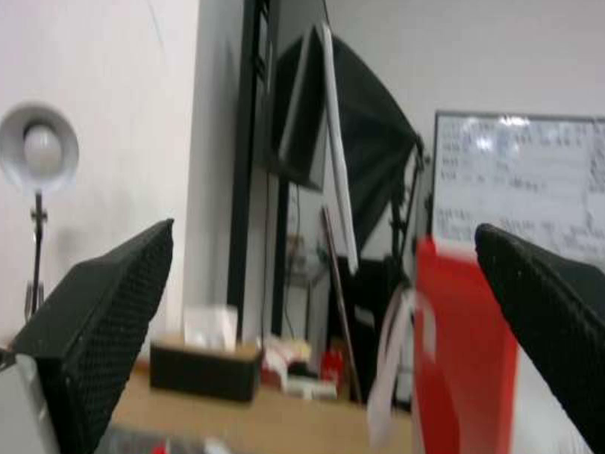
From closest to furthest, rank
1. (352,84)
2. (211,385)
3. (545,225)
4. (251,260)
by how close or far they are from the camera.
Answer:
(211,385), (251,260), (352,84), (545,225)

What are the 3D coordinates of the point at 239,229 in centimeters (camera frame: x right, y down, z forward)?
(-18.3, 0.4, 102.4)

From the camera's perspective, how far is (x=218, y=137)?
1.05 metres

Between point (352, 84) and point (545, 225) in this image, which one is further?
point (545, 225)

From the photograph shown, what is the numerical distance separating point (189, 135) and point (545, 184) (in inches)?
91.31

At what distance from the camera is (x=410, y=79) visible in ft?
8.48

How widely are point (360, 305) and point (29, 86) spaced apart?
7.133ft

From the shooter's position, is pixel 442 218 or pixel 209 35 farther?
pixel 442 218

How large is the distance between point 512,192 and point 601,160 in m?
0.53

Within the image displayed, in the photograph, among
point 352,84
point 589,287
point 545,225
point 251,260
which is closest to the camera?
point 589,287

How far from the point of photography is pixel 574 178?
2.29m

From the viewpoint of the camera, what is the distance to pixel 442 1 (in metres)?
2.55

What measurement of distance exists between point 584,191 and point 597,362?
279.2 centimetres

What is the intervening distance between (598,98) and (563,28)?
41.4 cm

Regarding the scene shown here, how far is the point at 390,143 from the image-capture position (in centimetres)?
141.9

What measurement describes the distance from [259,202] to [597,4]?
261.3 centimetres

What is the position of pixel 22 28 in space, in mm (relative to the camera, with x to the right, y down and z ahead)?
(-807, -427, 983)

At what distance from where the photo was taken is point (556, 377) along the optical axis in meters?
0.09

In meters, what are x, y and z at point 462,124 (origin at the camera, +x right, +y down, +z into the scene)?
(1.052, -0.512, 2.383)

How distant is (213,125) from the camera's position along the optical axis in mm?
1014

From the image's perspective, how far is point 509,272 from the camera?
10.5cm

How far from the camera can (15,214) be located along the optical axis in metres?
1.00

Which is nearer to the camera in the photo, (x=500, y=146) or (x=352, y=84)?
(x=352, y=84)
